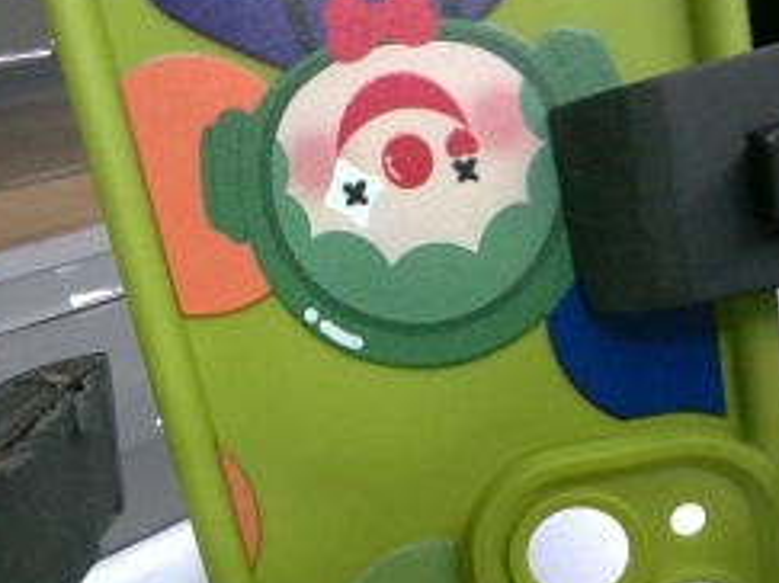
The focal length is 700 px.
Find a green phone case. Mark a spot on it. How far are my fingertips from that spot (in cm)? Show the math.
Where the fingertips would meet: pixel (440, 408), depth ~ 11.4 cm
Green phone case: pixel (424, 376), depth ~ 7.6 cm
Ahead = object depth - fingertip depth = 7.6 - 11.4 = -3.8 cm
Right of the fingertips ~ -0.5 cm
Down from the fingertips ~ -0.6 cm
Distance = sqrt(ahead**2 + right**2 + down**2) = sqrt((-3.8)**2 + (-0.5)**2 + (-0.6)**2) = 3.9 cm
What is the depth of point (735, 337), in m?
0.084
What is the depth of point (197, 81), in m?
0.082
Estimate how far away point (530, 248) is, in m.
0.074
